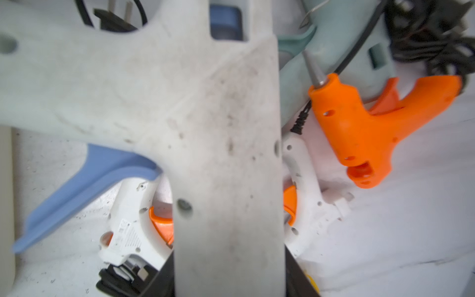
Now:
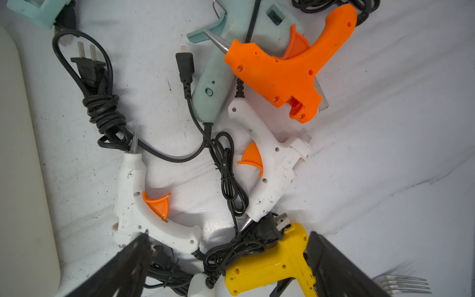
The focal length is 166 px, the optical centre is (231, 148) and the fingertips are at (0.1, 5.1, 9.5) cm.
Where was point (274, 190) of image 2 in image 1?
[302, 245]
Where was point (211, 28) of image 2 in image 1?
[294, 39]
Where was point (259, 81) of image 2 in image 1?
[344, 135]
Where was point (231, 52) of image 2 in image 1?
[329, 92]
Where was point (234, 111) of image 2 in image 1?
[288, 149]
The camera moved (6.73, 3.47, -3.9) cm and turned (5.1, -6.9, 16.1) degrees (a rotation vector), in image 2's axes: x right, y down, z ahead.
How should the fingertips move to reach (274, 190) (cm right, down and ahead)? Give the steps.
In image 1: (302, 245)
Lens distortion: small
Without the rotation = (302, 245) rotated by (-5.1, 6.9, -16.1) degrees = (362, 244)
Shift in x = 362 - 274 = 88 px
Pixels from centre = 362 - 231 = 131 px
Depth = (focal length * move right - pixels from centre * move ahead) / shift = (166 * 6.73 - 131 * (-3.9)) / 88 = (1117.18 - (-510.9)) / 88 = 1628.08 / 88 = 18.5 cm
Right of the camera ~ 4.8 cm
Down from the camera ~ 4.4 cm
Offset = (right, down, depth) - fingertips = (4.8, 4.4, 18.5) - (0.1, 5.1, 9.5) = (4.7, -0.7, 9.0) cm
Between the fingers? no
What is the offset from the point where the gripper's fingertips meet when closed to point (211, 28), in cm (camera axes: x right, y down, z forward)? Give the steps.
In image 1: (294, 39)
Lens distortion: small
Without the rotation = (294, 39) rotated by (-5.1, 6.9, -16.1) degrees = (282, 40)
Shift in x = 282 - 211 = 71 px
Pixels from centre = 282 - 231 = 51 px
Depth = (focal length * move right - pixels from centre * move ahead) / shift = (166 * 6.73 - 51 * (-3.9)) / 71 = (1117.18 - (-198.9)) / 71 = 1316.08 / 71 = 18.5 cm
Right of the camera ~ -2.2 cm
Down from the camera ~ -12.5 cm
Offset = (right, down, depth) - fingertips = (-2.2, -12.5, 18.5) - (0.1, 5.1, 9.5) = (-2.3, -17.6, 9.0) cm
Between the fingers? no
